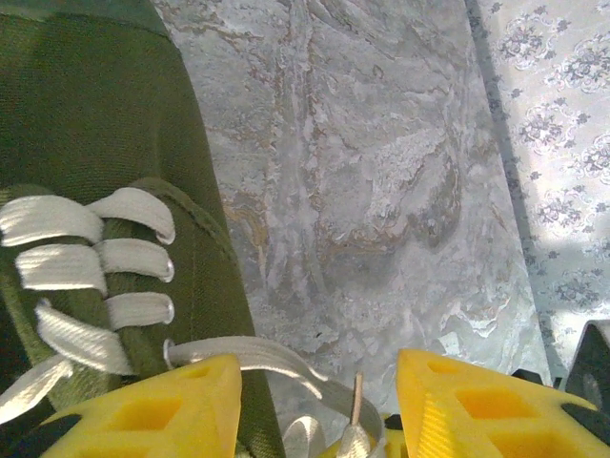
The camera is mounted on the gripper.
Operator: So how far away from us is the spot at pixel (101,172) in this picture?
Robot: 10.1 centimeters from the camera.
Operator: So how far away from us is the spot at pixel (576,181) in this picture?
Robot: 48.7 centimeters from the camera.
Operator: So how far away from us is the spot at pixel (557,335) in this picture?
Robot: 55.2 centimeters from the camera.
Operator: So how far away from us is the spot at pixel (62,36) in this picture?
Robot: 11.0 centimeters from the camera.
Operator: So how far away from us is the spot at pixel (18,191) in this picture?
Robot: 8.9 centimeters from the camera.
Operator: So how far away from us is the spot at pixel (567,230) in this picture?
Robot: 50.8 centimeters from the camera.
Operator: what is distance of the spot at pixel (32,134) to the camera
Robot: Somewhere near 10.0 centimeters.
